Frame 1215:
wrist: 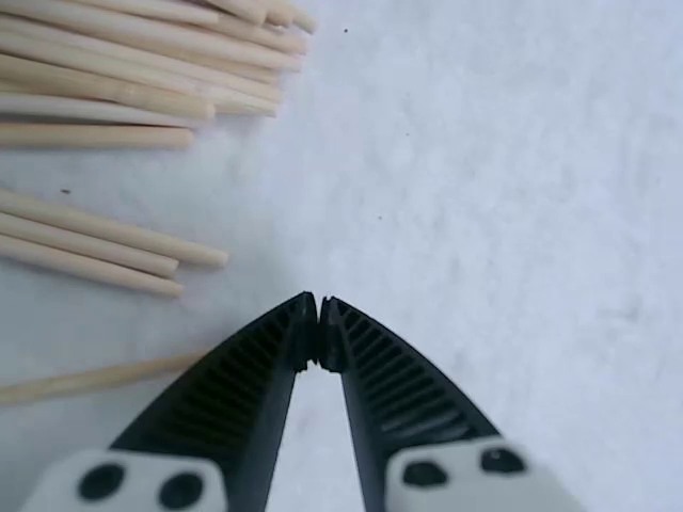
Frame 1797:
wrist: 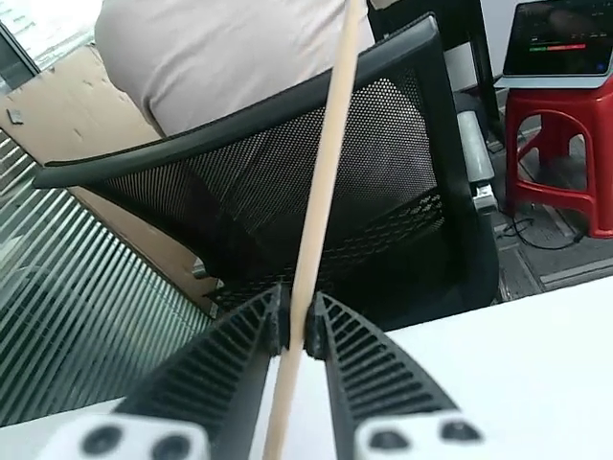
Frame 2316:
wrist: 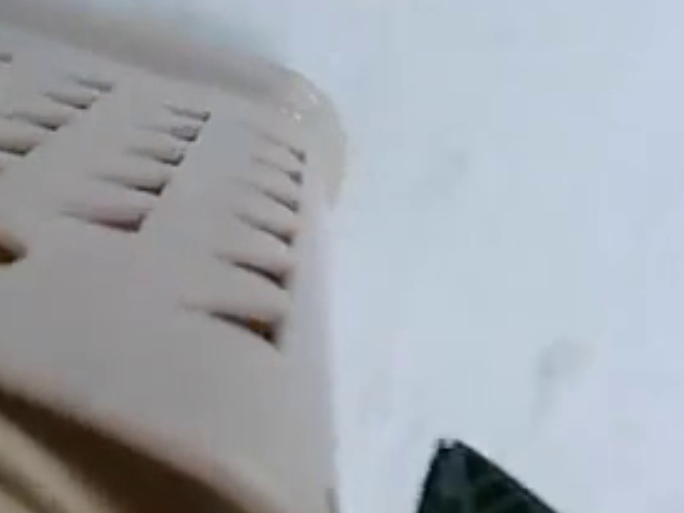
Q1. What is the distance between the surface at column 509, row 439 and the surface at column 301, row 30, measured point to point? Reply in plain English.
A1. Straight line: 9.9 cm.

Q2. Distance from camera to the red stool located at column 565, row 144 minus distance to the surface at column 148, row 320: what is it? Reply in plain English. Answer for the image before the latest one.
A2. Just about 22.9 cm.

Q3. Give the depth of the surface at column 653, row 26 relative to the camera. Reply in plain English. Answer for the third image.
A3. The surface at column 653, row 26 sits about 24.7 cm away.

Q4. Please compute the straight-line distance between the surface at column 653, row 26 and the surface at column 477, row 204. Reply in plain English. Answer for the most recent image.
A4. Just about 5.4 cm.

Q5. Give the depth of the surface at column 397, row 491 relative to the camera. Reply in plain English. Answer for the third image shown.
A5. Maybe 24.2 cm.

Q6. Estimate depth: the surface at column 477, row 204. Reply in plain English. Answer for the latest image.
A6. About 24.4 cm from the camera.

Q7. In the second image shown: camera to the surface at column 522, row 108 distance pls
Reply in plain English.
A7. Looks like 108.6 cm.

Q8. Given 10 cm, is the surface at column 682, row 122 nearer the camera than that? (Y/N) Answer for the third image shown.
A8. N

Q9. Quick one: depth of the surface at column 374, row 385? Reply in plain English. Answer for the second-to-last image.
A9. The depth is 9.1 cm.

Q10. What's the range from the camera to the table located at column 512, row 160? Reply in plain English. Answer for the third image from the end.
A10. 18.8 cm.

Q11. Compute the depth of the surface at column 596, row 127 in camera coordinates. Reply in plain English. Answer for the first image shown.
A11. The surface at column 596, row 127 sits about 19.9 cm away.

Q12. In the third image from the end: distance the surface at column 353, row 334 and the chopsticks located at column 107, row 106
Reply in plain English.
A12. About 10.1 cm apart.

